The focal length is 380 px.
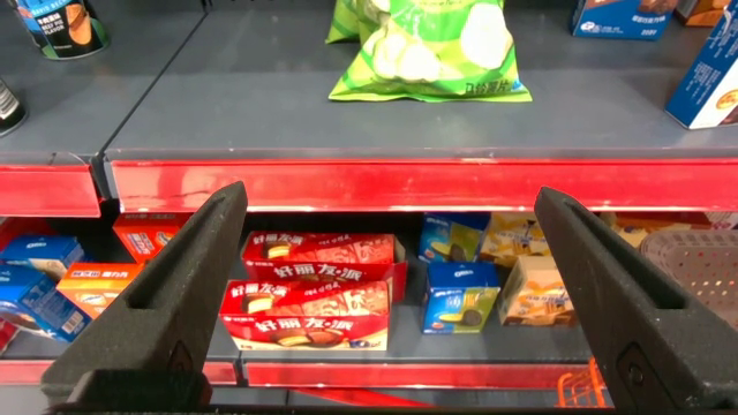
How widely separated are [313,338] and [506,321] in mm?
304

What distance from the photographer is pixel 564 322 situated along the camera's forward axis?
0.605m

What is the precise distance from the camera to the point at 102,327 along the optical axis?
7.0cm

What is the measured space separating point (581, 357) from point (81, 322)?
2.601 ft

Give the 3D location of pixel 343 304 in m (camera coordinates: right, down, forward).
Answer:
(-0.035, 0.133, 0.510)

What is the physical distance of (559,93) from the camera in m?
0.359

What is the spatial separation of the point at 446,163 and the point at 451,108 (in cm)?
6.8

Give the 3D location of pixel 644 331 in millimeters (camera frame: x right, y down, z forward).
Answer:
(55, 25, 75)

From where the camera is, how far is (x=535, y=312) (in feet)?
1.927

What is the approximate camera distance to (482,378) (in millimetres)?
585

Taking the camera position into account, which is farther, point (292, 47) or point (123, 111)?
point (292, 47)

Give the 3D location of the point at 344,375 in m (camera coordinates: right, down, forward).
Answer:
(-0.038, 0.259, 0.577)

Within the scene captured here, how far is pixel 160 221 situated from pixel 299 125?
0.348 metres

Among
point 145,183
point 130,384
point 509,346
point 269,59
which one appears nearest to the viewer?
point 130,384

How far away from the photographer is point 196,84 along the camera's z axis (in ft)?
1.163

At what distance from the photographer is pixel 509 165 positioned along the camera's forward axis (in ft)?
0.980

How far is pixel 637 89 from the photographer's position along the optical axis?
0.371 metres

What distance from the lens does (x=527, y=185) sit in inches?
12.04

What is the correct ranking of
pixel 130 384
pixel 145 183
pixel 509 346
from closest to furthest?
pixel 130 384 → pixel 145 183 → pixel 509 346

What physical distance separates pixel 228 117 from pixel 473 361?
481 mm

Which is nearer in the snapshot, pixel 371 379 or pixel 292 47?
pixel 292 47

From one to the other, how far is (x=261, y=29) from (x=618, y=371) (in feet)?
1.535

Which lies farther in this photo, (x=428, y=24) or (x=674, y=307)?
(x=428, y=24)
